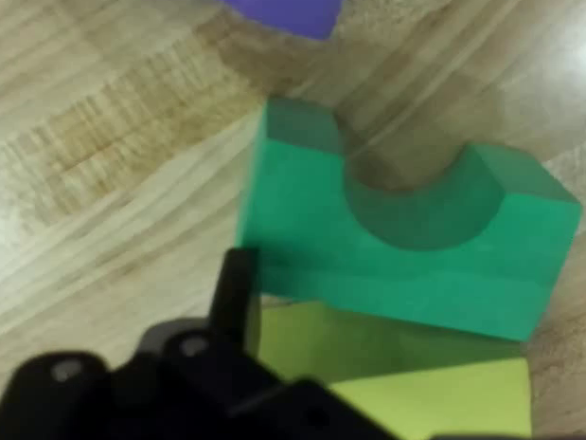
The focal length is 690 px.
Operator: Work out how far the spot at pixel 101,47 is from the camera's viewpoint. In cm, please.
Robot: 17.2 cm
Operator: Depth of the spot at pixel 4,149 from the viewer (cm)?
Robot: 18.3 cm
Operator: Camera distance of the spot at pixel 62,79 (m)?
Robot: 0.176 m
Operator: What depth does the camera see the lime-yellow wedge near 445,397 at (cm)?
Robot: 17.3 cm
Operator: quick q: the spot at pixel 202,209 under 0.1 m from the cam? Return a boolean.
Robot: false
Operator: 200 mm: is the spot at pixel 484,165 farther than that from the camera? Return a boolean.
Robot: false
